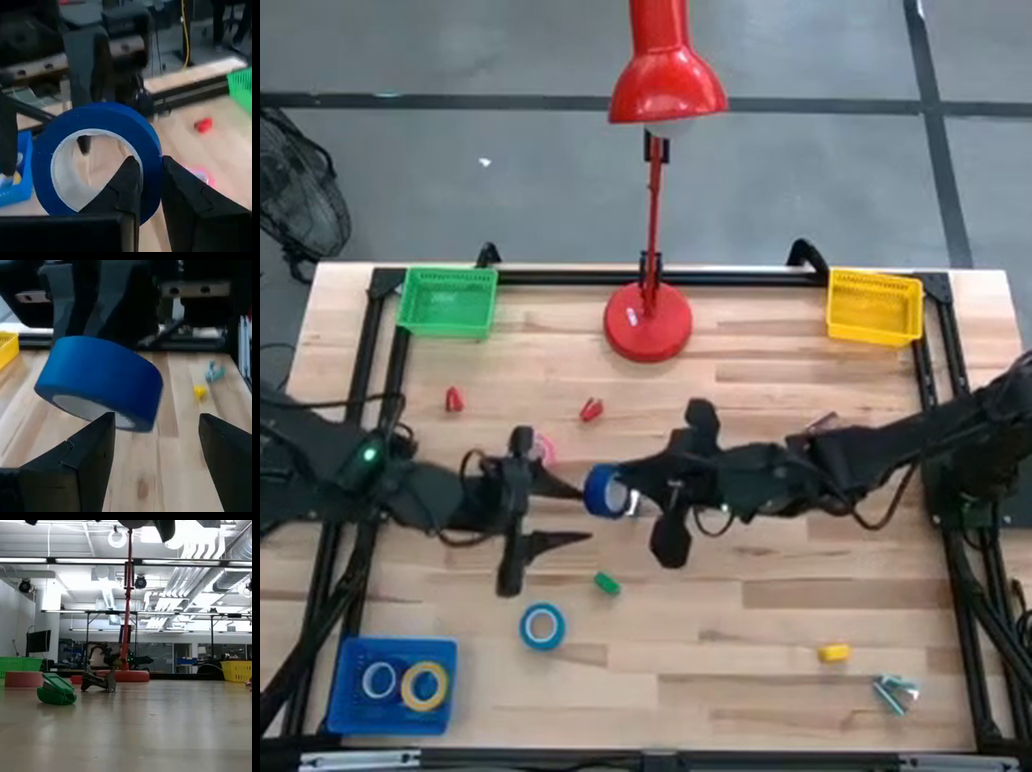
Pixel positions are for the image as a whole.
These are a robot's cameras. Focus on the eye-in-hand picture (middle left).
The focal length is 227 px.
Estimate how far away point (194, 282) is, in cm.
14.8
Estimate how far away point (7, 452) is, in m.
0.40
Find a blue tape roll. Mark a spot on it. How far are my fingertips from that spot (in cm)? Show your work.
Where the fingertips would meet: pixel (158, 428), depth ≈ 11.0 cm
Blue tape roll: pixel (100, 383), depth ≈ 9.3 cm
Ahead = object depth - fingertip depth = 9.3 - 11.0 = -1.7 cm
Right of the fingertips ≈ -2.5 cm
Down from the fingertips ≈ -2.1 cm
Total distance = √(ahead² + right² + down²) = √((-1.7)² + (-2.5)² + (-2.1)²) = 3.7 cm
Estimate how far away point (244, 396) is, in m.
0.52
